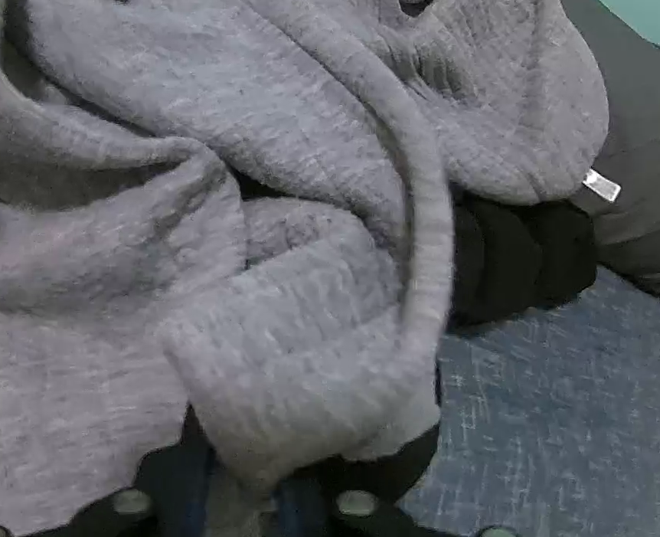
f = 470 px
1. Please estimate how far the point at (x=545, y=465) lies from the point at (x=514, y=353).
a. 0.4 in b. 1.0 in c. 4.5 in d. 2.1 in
d.
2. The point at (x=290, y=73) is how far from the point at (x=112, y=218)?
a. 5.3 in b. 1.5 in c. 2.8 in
c.
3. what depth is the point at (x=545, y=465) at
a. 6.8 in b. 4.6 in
a.
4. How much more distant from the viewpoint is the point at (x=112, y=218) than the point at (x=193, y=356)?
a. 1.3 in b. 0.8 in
b.
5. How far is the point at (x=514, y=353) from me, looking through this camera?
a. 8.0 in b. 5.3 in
a.
